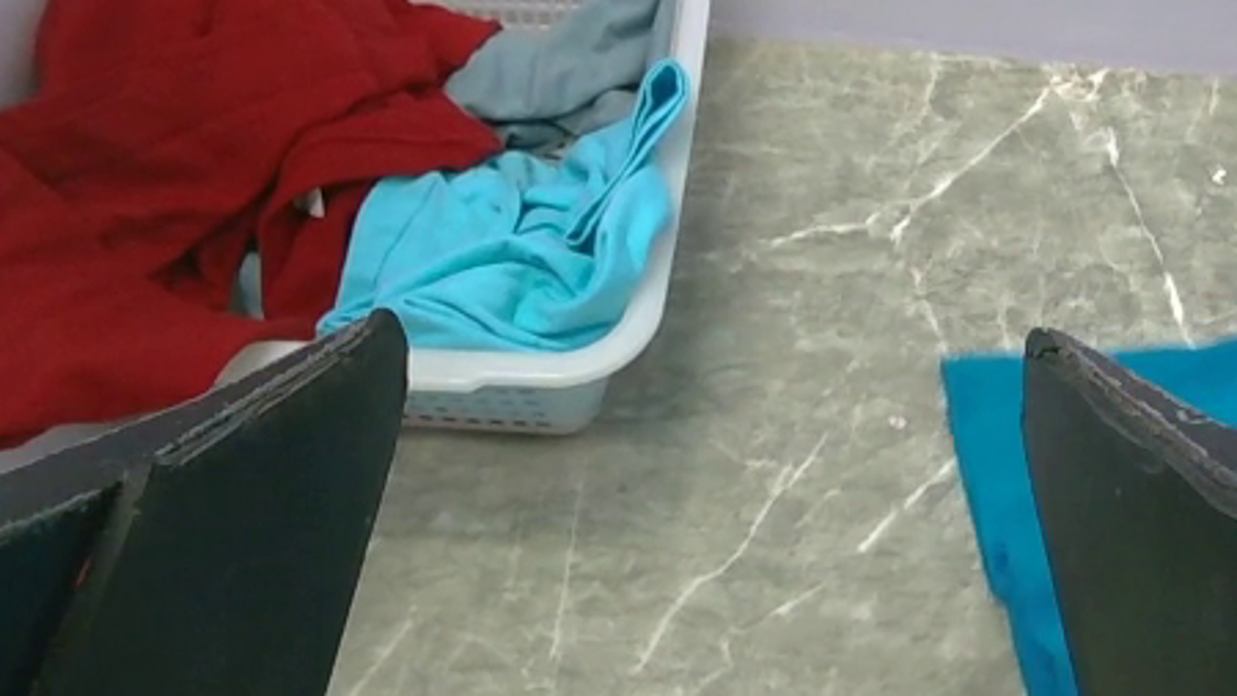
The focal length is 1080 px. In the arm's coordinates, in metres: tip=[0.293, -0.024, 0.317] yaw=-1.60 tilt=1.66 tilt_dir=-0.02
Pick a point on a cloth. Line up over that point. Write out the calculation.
Cloth: pixel (226, 70)
Going straight down, the gripper lands: below the image
Offset right in the image ~ -0.222 m
Offset up in the image ~ 0.277 m
Image right, in the arm's axes = (cos(yaw), sin(yaw)) = (cos(-1.60), sin(-1.60)) = (-0.029, -1.000)
Image up, in the arm's axes = (-sin(yaw), cos(yaw)) = (1.000, -0.029)
Move = offset right * image right + offset up * image up = -0.222 * (-0.029, -1.000) + 0.277 * (1.000, -0.029) = (0.283, 0.214) m
New position = tip + move = (0.293, -0.024) + (0.283, 0.214) = (0.576, 0.190) m
Length of the move = sqrt(0.283**2 + 0.214**2) = 0.355 m
Lined up before the move (within 0.02 m)? 0.355 >= 0.02, so no
